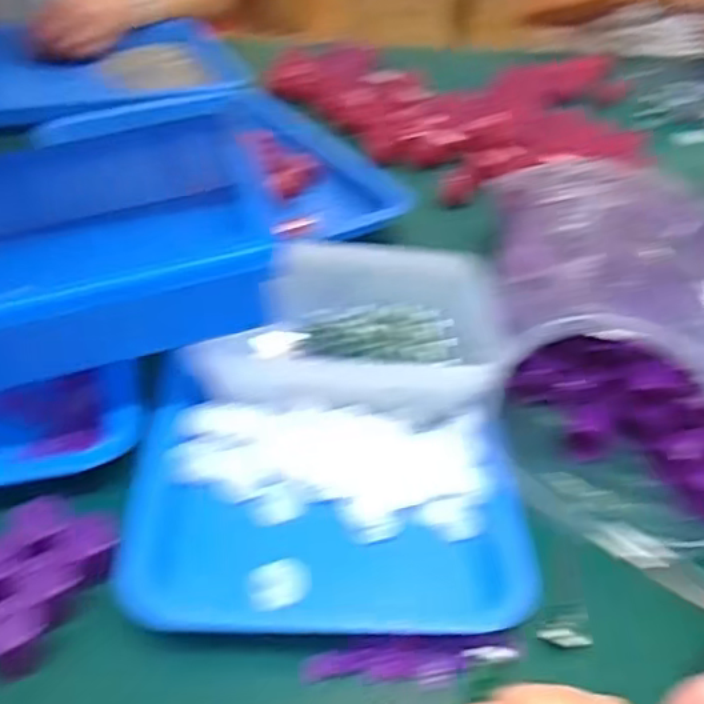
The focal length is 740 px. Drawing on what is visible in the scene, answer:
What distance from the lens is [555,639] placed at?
411mm

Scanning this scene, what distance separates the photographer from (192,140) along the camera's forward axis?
0.635m

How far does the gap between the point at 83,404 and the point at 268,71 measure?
696 millimetres

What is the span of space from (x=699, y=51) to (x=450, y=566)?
1152mm

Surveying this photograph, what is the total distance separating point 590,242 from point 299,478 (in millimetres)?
268

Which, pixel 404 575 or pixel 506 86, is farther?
pixel 506 86

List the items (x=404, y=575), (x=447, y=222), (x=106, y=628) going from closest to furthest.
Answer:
(x=106, y=628), (x=404, y=575), (x=447, y=222)

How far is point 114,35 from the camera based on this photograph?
1000mm

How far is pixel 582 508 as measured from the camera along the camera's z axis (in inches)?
19.31

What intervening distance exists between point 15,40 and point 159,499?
2.379 feet

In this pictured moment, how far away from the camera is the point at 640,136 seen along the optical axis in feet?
3.351

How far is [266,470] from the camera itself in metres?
0.476

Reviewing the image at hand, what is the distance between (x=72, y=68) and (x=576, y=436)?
0.813 meters

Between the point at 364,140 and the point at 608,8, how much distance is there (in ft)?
2.336

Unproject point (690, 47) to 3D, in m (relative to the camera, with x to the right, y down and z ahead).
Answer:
(0.571, -0.515, 1.249)

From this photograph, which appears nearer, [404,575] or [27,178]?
[404,575]

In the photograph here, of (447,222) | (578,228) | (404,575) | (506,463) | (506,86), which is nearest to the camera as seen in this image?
(404,575)

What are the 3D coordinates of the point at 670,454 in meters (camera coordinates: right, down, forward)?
(0.219, 0.070, 0.510)

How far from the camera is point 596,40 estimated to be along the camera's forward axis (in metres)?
1.333

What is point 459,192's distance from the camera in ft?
2.665

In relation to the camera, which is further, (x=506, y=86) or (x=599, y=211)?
(x=506, y=86)

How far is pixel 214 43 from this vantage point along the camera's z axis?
1.056 meters

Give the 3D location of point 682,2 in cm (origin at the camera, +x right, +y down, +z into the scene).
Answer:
(54.7, -58.1, 122.6)
